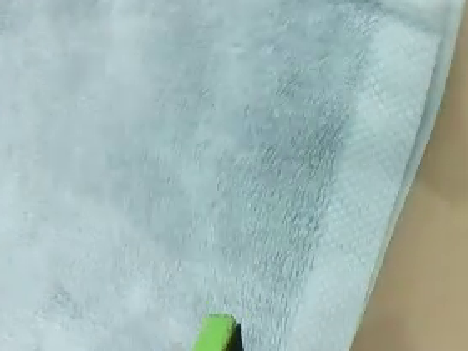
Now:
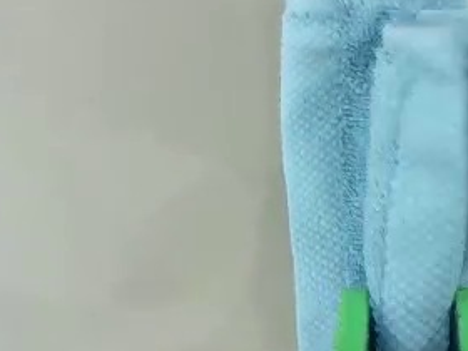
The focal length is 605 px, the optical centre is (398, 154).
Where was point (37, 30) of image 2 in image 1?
out of view
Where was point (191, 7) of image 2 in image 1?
out of view
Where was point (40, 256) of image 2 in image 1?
out of view
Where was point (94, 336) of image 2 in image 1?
out of view
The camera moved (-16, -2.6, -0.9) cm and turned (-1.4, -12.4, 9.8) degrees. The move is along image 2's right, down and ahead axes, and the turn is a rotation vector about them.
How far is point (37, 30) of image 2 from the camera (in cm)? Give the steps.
In image 1: out of view, so can't triangulate
Estimated depth ≈ 19.3 cm
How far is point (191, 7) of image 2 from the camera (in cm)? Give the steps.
In image 1: out of view, so can't triangulate
Estimated depth ≈ 18.6 cm
